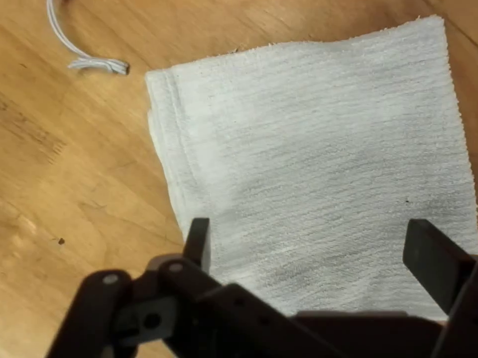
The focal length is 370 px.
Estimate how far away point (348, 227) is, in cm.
26.2
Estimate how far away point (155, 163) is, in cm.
27.9
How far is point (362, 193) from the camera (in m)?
0.256
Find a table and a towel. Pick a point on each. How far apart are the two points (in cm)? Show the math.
Table: pixel (44, 209), depth ≈ 29.9 cm
Towel: pixel (318, 159), depth ≈ 25.4 cm
Offset across the image ≈ 21.8 cm
Depth offset = 29.9 - 25.4 = 4.5 cm
Distance = √(offset across the image² + depth offset²) = √(21.8² + 4.5²) = 22.3 cm
